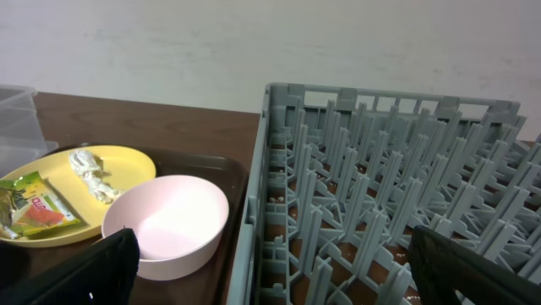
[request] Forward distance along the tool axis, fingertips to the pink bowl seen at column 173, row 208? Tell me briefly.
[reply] About 18.9 cm along the axis.
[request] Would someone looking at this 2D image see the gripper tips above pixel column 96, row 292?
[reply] Yes.
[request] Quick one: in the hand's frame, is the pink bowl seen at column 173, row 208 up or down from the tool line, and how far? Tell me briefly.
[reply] Move the gripper 12.1 cm down.
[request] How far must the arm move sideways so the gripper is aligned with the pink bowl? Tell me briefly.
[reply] 11.1 cm left.
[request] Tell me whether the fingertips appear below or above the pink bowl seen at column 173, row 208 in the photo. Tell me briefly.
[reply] The fingertips appear below the pink bowl seen at column 173, row 208 in the photo.
